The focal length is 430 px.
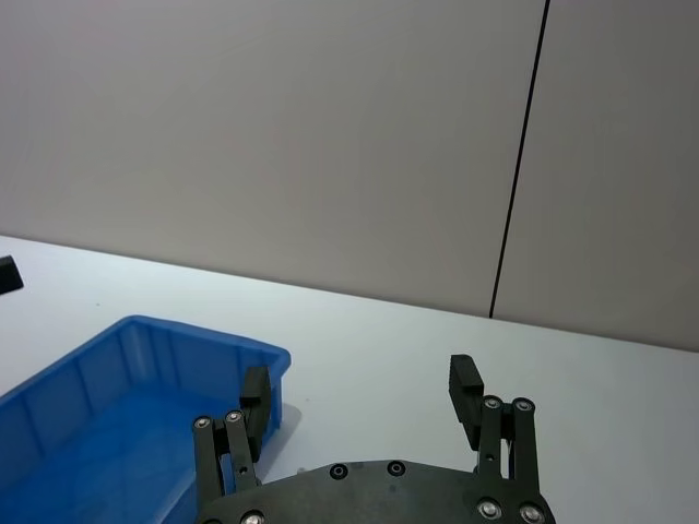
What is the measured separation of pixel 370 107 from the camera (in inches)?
20.21

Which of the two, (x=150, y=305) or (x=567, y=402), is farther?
(x=150, y=305)

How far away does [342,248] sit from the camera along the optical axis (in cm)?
59.9

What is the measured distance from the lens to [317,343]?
1.670ft

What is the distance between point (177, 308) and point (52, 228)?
1.236 feet

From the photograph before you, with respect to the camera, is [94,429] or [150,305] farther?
[150,305]

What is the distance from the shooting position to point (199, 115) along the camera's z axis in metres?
0.59

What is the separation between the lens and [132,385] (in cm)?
42.2

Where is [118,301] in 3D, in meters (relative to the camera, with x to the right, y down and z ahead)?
(-0.311, 0.053, 0.581)

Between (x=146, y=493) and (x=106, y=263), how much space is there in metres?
0.47

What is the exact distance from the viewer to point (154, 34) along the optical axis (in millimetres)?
559

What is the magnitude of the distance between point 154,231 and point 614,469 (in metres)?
0.67

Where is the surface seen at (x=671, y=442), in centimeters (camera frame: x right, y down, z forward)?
(28.4, 15.8, 37.4)

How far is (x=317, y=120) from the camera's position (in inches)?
21.25

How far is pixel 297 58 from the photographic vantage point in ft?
1.70

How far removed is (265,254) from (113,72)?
33.3 cm

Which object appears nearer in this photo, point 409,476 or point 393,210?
point 409,476

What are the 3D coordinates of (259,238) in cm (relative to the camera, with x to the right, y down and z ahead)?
(-13.0, -3.6, 63.5)

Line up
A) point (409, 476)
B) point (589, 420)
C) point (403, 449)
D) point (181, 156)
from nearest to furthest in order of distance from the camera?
point (409, 476) < point (403, 449) < point (589, 420) < point (181, 156)

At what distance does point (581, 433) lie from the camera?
1.259ft

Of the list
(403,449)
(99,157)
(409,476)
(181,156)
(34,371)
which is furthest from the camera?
(99,157)

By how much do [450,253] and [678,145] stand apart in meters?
0.26

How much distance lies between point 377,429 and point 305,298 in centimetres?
25.0
